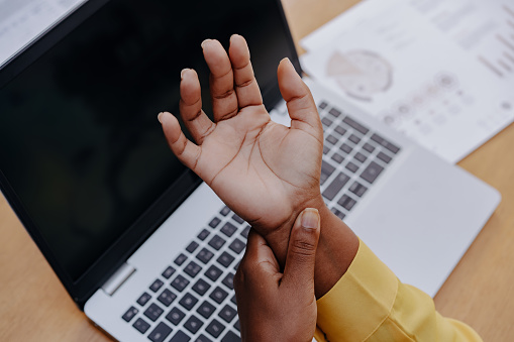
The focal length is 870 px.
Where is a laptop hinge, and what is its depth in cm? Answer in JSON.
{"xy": [118, 278], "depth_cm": 83.9}
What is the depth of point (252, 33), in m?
0.89
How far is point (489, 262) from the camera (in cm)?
89.1
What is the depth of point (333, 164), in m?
0.93
